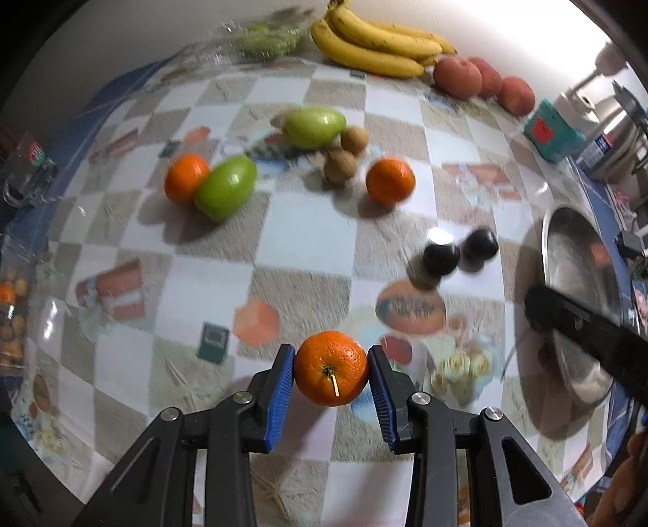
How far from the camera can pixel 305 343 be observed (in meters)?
0.117

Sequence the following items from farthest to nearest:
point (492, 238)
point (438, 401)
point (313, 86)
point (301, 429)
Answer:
1. point (313, 86)
2. point (492, 238)
3. point (301, 429)
4. point (438, 401)

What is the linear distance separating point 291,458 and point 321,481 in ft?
0.089

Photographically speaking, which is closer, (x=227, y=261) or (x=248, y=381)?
(x=248, y=381)

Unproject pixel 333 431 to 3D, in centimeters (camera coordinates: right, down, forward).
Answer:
(0.3, 9.3, 14.0)

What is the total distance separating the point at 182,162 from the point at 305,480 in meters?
0.243

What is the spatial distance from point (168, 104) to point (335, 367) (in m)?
0.361

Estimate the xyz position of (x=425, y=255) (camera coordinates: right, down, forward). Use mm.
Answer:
(69, -21, 166)

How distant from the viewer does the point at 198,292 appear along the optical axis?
158 millimetres

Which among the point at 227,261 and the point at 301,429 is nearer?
the point at 301,429

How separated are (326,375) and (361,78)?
13.31 inches

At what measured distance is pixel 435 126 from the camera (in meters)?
0.222

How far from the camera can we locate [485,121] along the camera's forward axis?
0.800ft

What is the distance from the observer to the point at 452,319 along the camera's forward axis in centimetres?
16.6

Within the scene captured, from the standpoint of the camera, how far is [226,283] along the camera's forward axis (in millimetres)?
161

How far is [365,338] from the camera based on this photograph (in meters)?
0.158

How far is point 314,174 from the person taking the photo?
0.191 m
